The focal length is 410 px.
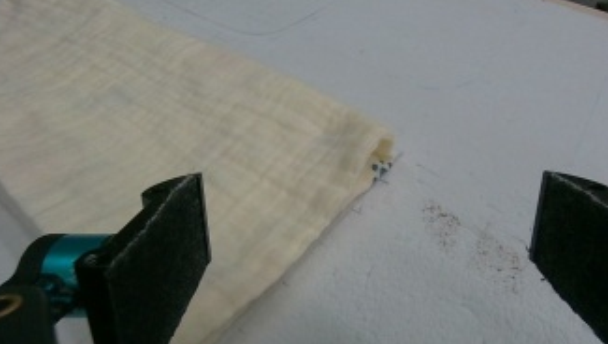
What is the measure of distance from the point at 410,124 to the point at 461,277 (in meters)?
0.096

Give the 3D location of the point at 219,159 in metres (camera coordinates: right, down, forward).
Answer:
(-0.041, -0.006, 0.204)

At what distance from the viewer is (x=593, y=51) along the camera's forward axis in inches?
11.46

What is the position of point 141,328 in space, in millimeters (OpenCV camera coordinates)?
(-28, 27, 71)

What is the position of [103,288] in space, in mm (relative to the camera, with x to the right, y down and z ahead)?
(-30, 18, 63)

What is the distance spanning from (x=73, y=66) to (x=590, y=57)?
0.352 metres

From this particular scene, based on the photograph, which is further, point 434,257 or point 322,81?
point 322,81

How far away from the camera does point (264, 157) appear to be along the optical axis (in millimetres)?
205

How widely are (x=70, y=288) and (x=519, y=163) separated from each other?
205mm

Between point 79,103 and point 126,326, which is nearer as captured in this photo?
point 126,326

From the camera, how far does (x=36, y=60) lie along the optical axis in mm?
262

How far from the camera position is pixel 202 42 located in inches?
10.72

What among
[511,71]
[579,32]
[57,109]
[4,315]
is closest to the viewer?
[4,315]

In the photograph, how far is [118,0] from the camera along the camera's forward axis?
12.68 inches

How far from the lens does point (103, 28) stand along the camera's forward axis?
0.952 feet

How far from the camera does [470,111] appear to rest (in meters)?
0.236

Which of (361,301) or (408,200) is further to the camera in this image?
(408,200)

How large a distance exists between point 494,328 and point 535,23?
0.277 m

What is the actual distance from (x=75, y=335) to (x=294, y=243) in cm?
8.2

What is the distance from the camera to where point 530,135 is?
0.728ft

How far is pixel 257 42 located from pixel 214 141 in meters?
0.104

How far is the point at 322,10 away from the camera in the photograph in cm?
32.2

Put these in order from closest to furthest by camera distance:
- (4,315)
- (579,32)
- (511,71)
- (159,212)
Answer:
1. (4,315)
2. (159,212)
3. (511,71)
4. (579,32)
